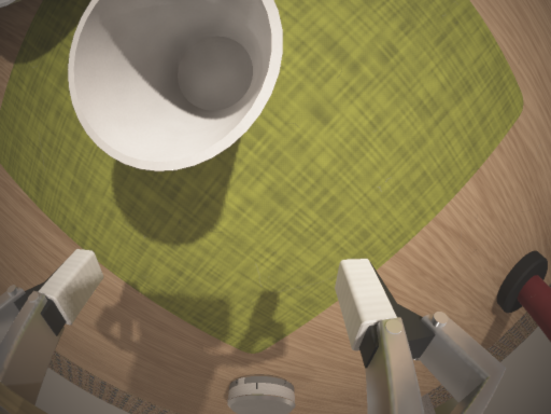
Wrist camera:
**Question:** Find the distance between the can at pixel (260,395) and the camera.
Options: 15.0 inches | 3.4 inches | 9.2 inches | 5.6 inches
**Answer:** 9.2 inches

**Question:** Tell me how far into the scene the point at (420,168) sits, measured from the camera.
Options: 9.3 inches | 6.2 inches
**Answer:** 6.2 inches

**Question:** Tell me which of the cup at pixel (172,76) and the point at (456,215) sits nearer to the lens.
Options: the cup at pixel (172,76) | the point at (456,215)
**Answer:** the cup at pixel (172,76)

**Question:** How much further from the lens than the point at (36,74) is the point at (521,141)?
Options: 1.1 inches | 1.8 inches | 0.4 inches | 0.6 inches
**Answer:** 1.1 inches

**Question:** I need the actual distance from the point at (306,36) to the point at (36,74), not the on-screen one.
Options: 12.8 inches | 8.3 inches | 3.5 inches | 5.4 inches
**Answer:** 8.3 inches

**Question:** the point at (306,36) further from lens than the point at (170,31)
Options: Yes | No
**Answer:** Yes

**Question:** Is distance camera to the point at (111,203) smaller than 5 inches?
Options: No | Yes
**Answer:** No

